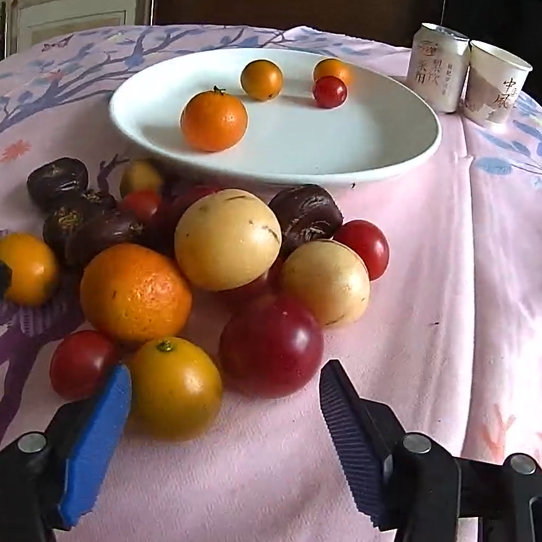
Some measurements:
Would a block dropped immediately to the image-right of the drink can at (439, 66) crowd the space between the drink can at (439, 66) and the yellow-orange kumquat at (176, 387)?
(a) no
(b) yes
(a) no
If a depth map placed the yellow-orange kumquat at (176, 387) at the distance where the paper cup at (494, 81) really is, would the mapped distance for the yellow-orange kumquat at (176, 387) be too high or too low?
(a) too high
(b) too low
(a) too high
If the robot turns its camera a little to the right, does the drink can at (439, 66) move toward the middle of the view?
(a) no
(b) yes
(b) yes
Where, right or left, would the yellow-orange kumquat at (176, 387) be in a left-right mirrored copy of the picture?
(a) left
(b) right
(b) right
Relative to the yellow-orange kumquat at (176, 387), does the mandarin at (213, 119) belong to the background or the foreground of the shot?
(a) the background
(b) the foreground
(a) the background
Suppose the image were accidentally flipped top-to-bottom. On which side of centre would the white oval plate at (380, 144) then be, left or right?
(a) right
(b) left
(a) right
